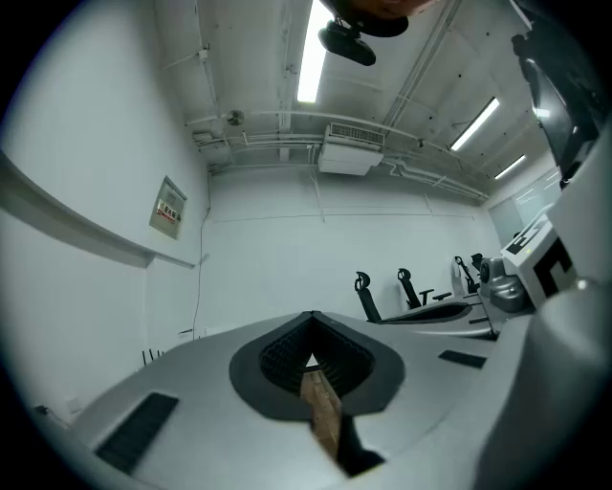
Which of pixel 249,231 and pixel 239,312 is the camera farther from?
pixel 249,231
Depth estimate for pixel 265,127, please.
1.56 m
closest to cam between pixel 361,163 and pixel 431,228?
pixel 361,163
If I drew a straight line from pixel 265,127 to pixel 239,312, how long would it be?
2.36 m
